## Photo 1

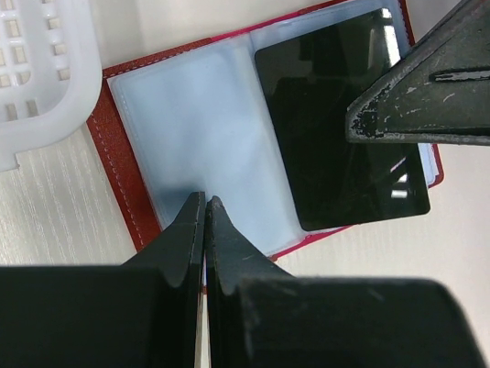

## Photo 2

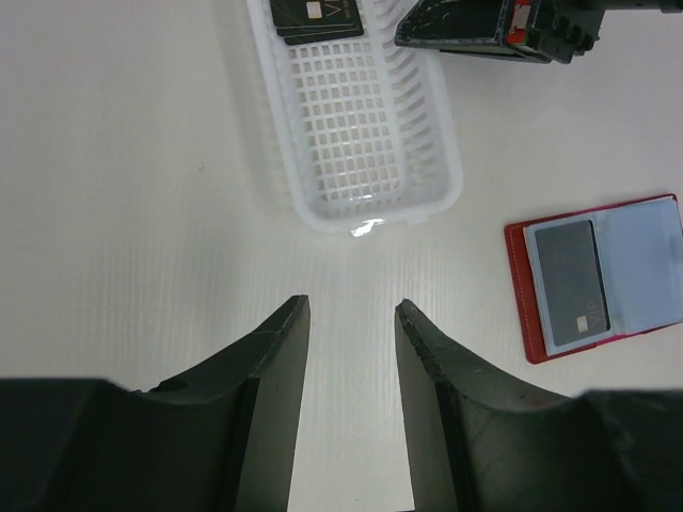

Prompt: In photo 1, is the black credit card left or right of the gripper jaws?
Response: right

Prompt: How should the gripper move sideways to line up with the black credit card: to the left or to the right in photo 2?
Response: right

